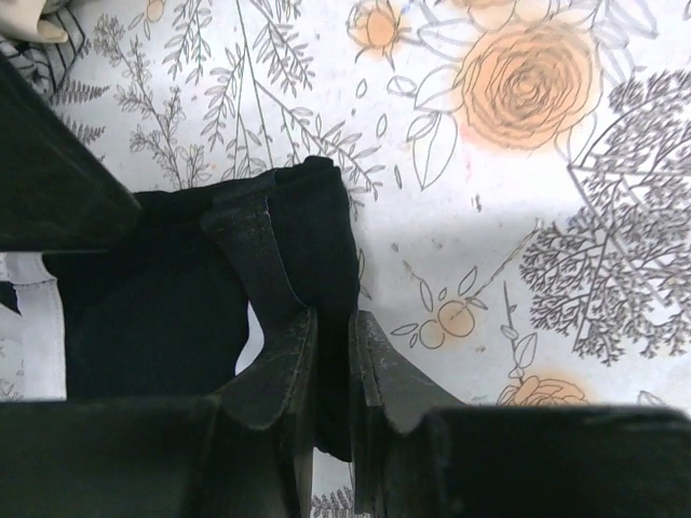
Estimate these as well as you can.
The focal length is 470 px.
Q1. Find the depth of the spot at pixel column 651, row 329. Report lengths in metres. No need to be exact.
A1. In camera coordinates, the spot at pixel column 651, row 329 has a depth of 0.14 m.

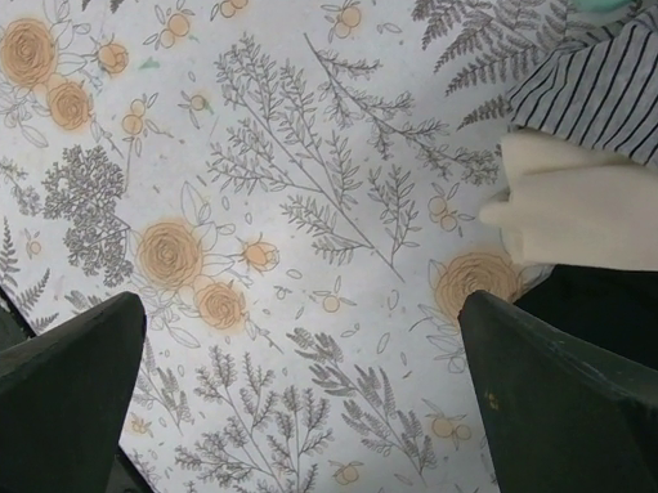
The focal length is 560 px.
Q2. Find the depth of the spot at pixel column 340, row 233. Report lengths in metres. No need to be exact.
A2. In camera coordinates, the spot at pixel column 340, row 233 has a depth of 0.30 m.

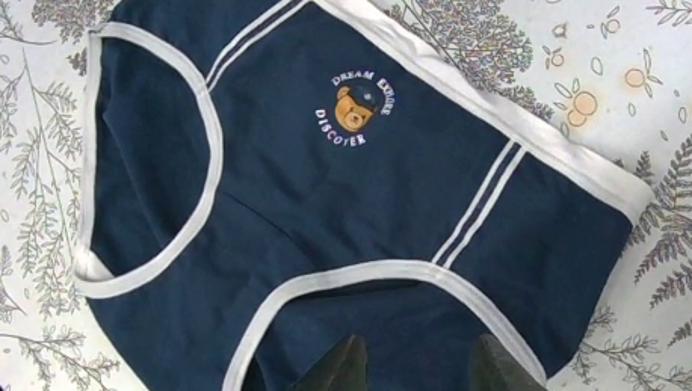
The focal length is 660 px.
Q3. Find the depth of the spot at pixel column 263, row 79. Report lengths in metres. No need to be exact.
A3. In camera coordinates, the spot at pixel column 263, row 79 has a depth of 0.34 m.

